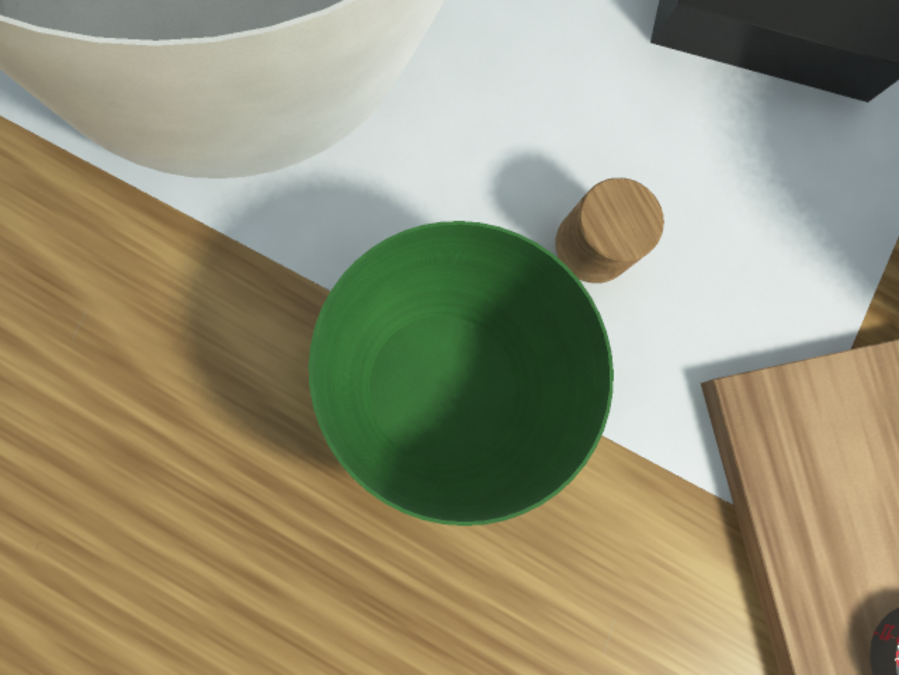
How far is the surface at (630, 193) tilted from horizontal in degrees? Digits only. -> 0
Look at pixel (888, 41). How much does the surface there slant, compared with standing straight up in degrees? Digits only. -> 90
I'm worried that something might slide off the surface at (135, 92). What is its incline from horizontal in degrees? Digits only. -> 83
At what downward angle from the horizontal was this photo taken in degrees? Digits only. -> 77
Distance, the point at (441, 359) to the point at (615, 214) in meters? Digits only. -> 0.079
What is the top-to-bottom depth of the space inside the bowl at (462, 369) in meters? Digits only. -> 0.047
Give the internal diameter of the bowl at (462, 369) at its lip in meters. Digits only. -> 0.093
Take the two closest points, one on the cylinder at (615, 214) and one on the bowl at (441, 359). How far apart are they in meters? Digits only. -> 0.019
